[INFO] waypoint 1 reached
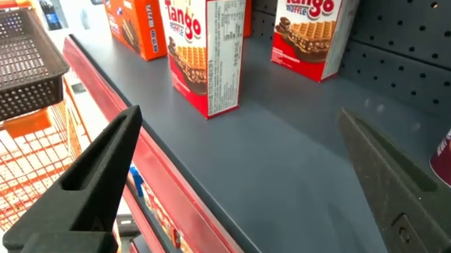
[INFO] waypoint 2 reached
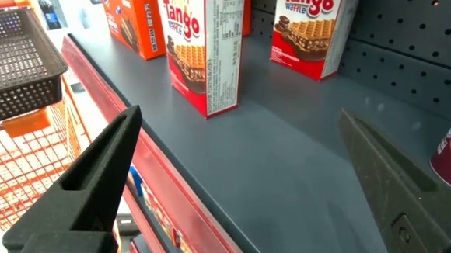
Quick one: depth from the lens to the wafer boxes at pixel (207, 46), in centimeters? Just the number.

22.1

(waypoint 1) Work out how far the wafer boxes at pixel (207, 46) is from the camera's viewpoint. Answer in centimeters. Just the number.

22.1

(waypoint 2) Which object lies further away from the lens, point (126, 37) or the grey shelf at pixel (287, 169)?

point (126, 37)

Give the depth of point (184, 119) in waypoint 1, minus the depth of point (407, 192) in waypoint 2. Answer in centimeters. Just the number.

21.1

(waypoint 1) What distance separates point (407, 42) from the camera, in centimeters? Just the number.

28.6

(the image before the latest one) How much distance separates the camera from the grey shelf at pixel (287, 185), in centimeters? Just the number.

22.3

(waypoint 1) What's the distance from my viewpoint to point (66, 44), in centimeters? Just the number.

47.0

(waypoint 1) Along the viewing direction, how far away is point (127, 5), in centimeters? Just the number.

36.0

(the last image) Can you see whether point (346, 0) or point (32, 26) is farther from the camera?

point (32, 26)

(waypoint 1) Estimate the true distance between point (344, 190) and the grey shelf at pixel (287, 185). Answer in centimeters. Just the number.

4.9

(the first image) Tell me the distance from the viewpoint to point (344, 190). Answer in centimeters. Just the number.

21.9

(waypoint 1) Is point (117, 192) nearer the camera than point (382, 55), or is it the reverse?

point (117, 192)

